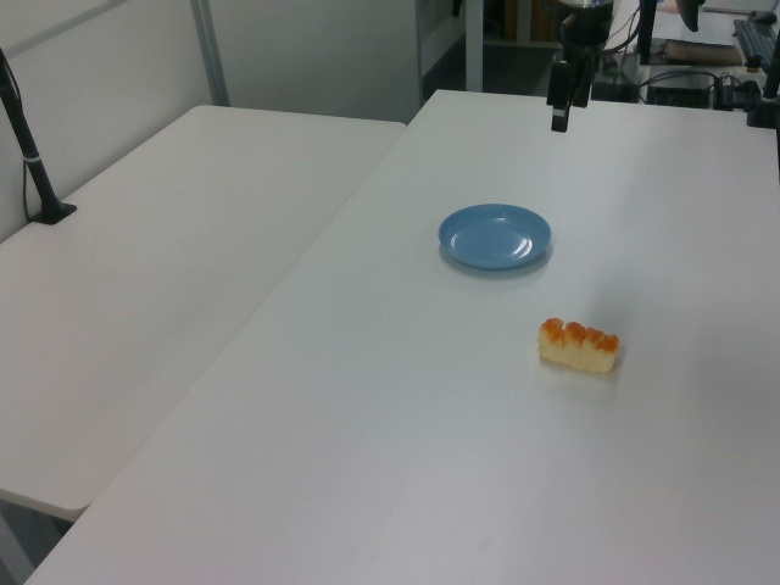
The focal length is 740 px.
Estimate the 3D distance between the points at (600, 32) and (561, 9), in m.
0.059
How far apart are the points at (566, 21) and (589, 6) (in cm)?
3.3
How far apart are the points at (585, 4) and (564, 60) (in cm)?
7.2
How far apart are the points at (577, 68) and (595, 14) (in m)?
0.073
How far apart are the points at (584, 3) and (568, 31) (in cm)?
4.3
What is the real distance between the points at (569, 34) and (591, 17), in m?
0.034
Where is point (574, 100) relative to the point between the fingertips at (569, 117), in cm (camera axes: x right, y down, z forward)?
1.4, -3.2, 2.8
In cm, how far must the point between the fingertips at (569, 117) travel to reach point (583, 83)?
5.6
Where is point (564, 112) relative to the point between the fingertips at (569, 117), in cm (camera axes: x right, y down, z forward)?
-2.0, 0.6, -5.4
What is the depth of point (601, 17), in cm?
95.2
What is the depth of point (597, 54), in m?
1.061
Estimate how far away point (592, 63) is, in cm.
102.4
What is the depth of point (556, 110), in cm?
101.5
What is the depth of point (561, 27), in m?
0.974
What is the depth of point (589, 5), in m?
0.945
